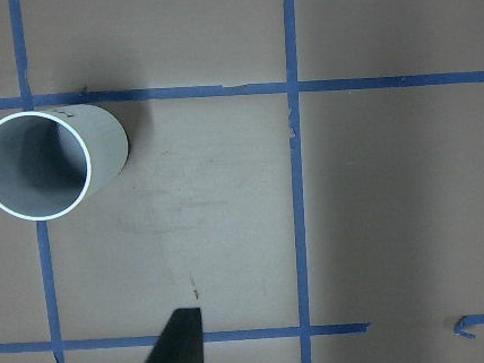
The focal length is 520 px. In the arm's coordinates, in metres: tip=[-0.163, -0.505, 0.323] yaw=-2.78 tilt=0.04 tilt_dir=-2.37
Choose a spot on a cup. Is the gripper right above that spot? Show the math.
Cup: at (39, 162)
Where the gripper would land: (320, 161)
Error right in the picture ~ -0.247 m
Error up in the picture ~ 0.009 m
Picture right, in the arm's axes = (cos(yaw), sin(yaw)) = (cos(-2.78), sin(-2.78)) = (-0.935, -0.354)
Picture up, in the arm's axes = (-sin(yaw), cos(yaw)) = (0.354, -0.935)
Move = error right * picture right + error up * picture up = -0.247 * (-0.935, -0.354) + 0.009 * (0.354, -0.935) = (0.234, 0.079) m
Target = tip + move = (-0.163, -0.505) + (0.234, 0.079) = (0.071, -0.426) m
Distance to move = sqrt(0.234**2 + 0.079**2) = 0.247 m
Lined up (within 0.02 m)? 0.247 >= 0.02, so no
